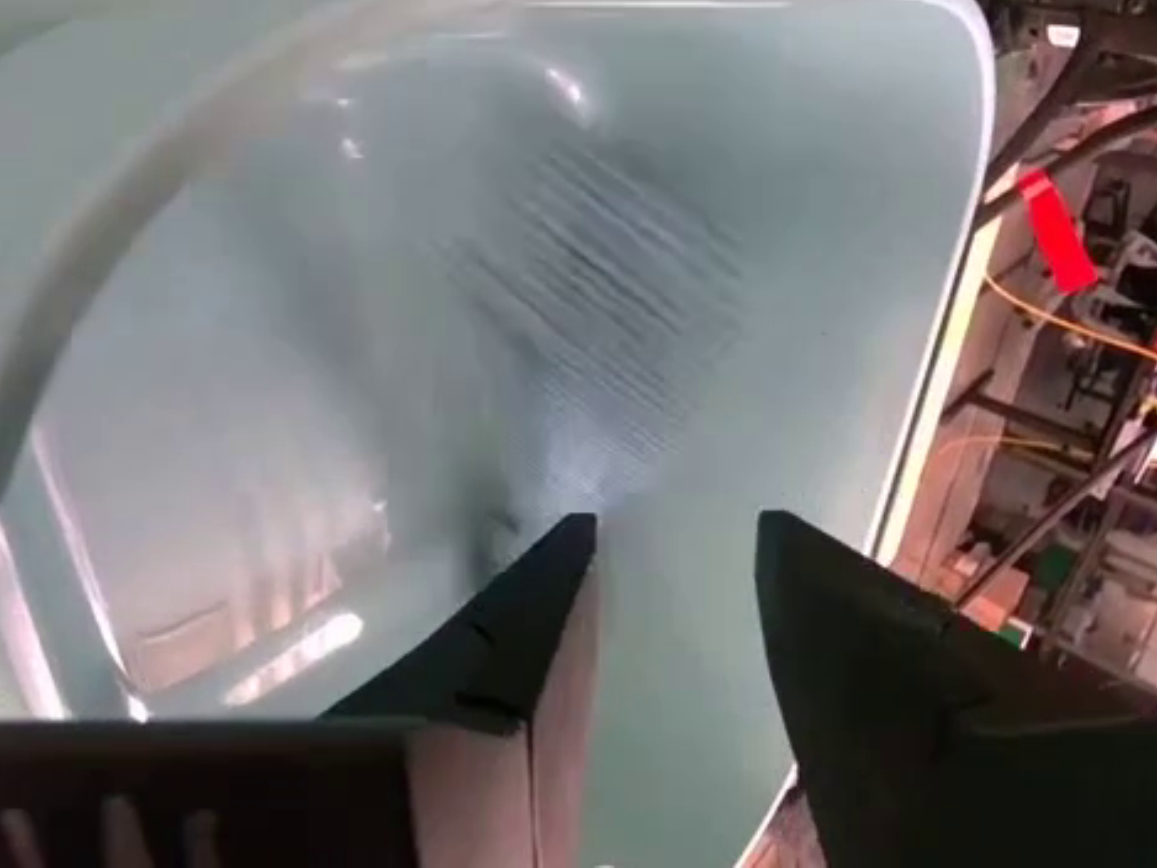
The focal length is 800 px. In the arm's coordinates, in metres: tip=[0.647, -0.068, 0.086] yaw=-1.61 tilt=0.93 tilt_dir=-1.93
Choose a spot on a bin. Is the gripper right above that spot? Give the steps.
Bin: at (326, 351)
Where the gripper would land: (385, 382)
Offset right in the picture ≈ -0.008 m
Offset up in the picture ≈ 0.010 m
Picture right, in the arm's axes = (cos(yaw), sin(yaw)) = (cos(-1.61), sin(-1.61)) = (-0.039, -0.999)
Picture up, in the arm's axes = (-sin(yaw), cos(yaw)) = (0.999, -0.039)
Move = offset right × picture right + offset up × picture up = -0.008 × (-0.039, -0.999) + 0.010 × (0.999, -0.039) = (0.010, 0.008) m
New position = tip + move = (0.647, -0.068) + (0.010, 0.008) = (0.657, -0.060) m
Length of the move = √(0.010² + 0.008²) = 0.013 m
Lined up (within 0.02 m)? 0.013 < 0.02, so yes
